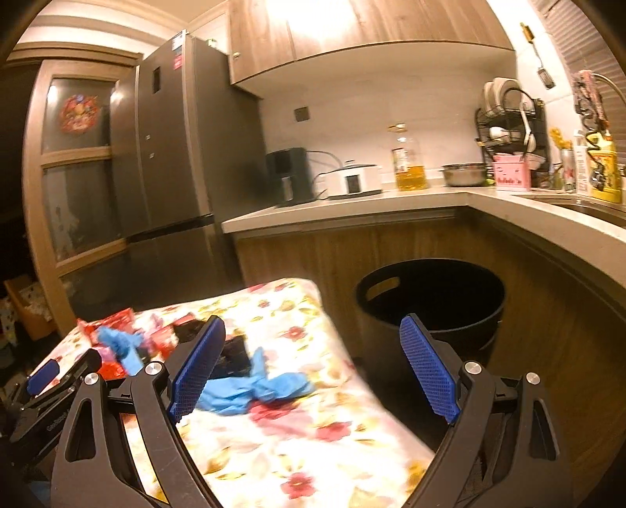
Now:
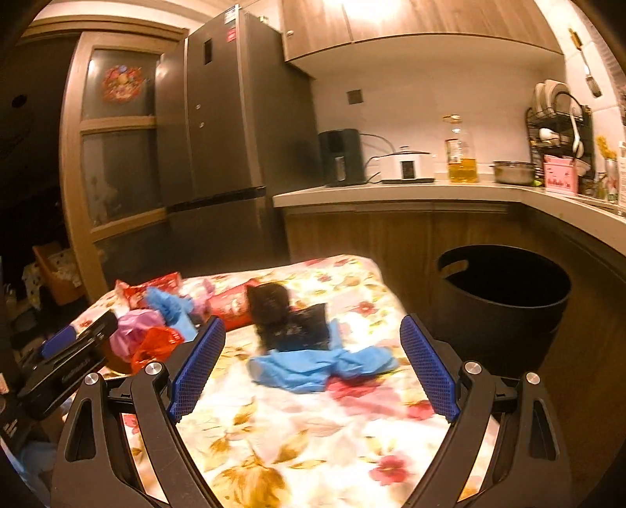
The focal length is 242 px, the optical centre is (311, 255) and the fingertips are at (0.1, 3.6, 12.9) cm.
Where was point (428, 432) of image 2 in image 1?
[337, 453]
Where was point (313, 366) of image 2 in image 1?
[235, 392]
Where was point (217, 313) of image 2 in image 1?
[160, 347]
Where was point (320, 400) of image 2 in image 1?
[242, 421]
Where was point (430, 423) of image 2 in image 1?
[338, 444]
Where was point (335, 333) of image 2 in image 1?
[257, 360]
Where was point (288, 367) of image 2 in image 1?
[213, 393]
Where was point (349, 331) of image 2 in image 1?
[276, 357]
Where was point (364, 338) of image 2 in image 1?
[287, 364]
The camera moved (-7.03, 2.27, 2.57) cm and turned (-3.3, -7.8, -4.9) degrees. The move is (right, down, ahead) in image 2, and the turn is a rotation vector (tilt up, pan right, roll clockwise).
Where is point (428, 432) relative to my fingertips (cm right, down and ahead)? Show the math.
In image 1: (337, 453)
Lens distortion: too large to triangulate
Depth by eye ≈ 15.1 cm
Right of the camera ≈ 10.3 cm
Down from the camera ≈ 15.6 cm
From the fingertips = (right, down, depth) - fingertips = (10.3, 15.6, 15.1) - (0.1, 3.6, 12.9) = (10.2, 12.0, 2.2) cm
Between the fingers? no
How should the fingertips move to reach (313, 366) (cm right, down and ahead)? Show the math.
In image 1: (235, 392)
Lens distortion: too large to triangulate
Depth by eye ≈ 23.4 cm
Right of the camera ≈ 0.2 cm
Down from the camera ≈ 11.5 cm
From the fingertips = (right, down, depth) - fingertips = (0.2, 11.5, 23.4) - (0.1, 3.6, 12.9) = (0.1, 7.9, 10.5) cm
Between the fingers? no
